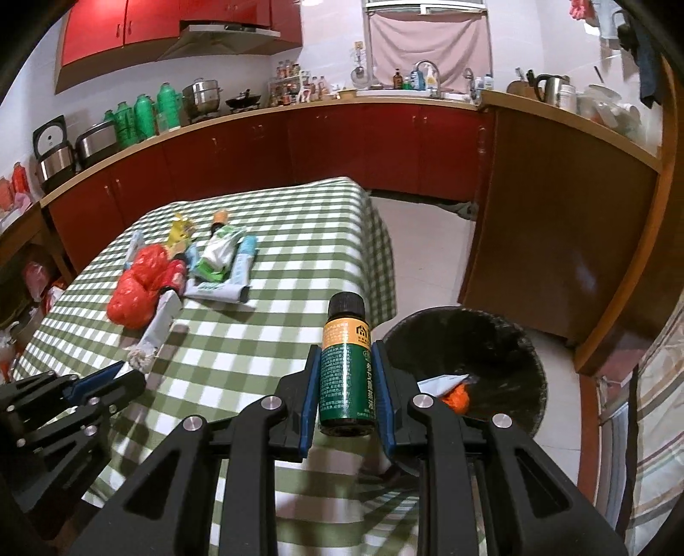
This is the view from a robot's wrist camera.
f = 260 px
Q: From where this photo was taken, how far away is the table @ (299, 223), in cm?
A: The table @ (299, 223) has a depth from the camera of 32.1 cm.
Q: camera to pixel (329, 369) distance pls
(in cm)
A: From the viewpoint of this photo, pixel (329, 369) is 10.4 cm away.
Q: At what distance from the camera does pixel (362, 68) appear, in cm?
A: The camera is separated from pixel (362, 68) by 170.1 cm.
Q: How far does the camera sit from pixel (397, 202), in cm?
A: Pixel (397, 202) appears at a camera distance of 182.6 cm.
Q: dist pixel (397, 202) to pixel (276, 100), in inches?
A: A string stretched from pixel (397, 202) to pixel (276, 100) would measure 59.5 in.
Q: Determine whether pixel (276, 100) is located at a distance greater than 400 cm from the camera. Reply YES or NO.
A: NO
